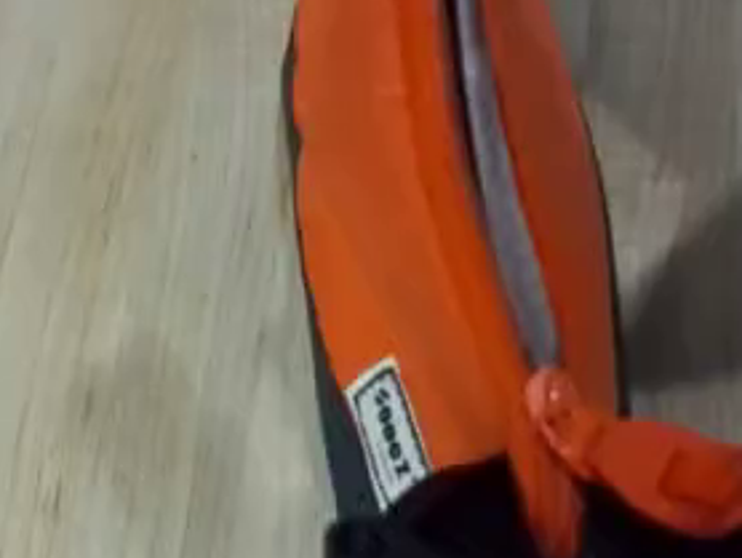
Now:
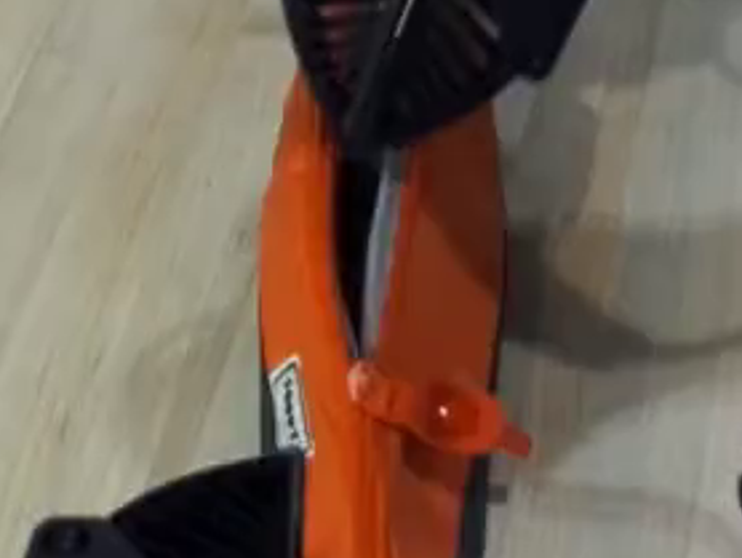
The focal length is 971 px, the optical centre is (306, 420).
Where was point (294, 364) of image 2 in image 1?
[390, 370]
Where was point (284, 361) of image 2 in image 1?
[370, 368]
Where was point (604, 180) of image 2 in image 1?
[704, 81]
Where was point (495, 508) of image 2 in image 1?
hidden
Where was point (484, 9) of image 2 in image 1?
out of view
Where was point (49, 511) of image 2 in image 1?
out of view
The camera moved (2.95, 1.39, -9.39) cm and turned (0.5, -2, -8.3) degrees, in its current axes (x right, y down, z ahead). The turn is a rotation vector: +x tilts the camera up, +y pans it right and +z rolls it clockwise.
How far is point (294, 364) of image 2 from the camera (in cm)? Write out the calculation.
Same point in image 1: (390, 370)
Lens distortion: small
With the camera's turn undone = (390, 370) rotated by (-0.5, 2, 8.3) degrees = (430, 393)
Disparity in x = 430 - 294 = 136 px
Pixels from centre = 430 - 306 = 124 px
Depth = (focal length × move right - pixels from centre × move ahead) / disparity = (971 × 2.95 - 124 × (-9.39)) / 136 = (2864.45 - (-1164.36)) / 136 = 4028.81 / 136 = 29.6 cm
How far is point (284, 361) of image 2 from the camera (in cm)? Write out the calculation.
Same point in image 1: (370, 368)
Lens distortion: small
With the camera's turn undone = (370, 368) rotated by (-0.5, 2, 8.3) degrees = (410, 389)
Disparity in x = 410 - 284 = 126 px
Pixels from centre = 410 - 306 = 104 px
Depth = (focal length × move right - pixels from centre × move ahead) / disparity = (971 × 2.95 - 104 × (-9.39)) / 126 = (2864.45 - (-976.56)) / 126 = 3841.01 / 126 = 30.5 cm
